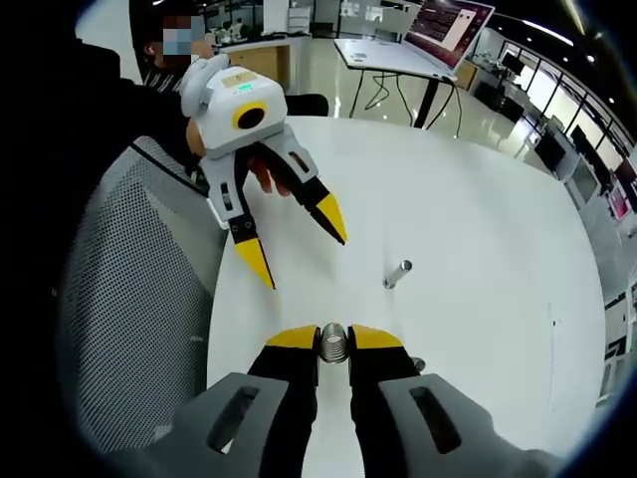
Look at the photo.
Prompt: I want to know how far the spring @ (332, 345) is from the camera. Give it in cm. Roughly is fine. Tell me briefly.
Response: About 10 centimeters from the camera.

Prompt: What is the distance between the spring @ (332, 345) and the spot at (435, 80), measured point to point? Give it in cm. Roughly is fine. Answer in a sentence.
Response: It's about 53 centimeters.

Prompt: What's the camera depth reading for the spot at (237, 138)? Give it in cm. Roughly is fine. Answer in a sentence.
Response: The depth is 15 centimeters.

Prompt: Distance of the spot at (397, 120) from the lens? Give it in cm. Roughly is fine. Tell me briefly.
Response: Estimated at 168 centimeters.

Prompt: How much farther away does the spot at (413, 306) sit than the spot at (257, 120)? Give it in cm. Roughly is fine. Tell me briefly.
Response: Close to 9 centimeters.

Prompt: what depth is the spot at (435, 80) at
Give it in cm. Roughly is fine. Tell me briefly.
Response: Somewhere near 33 centimeters.

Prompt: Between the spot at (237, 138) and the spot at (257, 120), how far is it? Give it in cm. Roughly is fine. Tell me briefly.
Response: Around 2 centimeters.

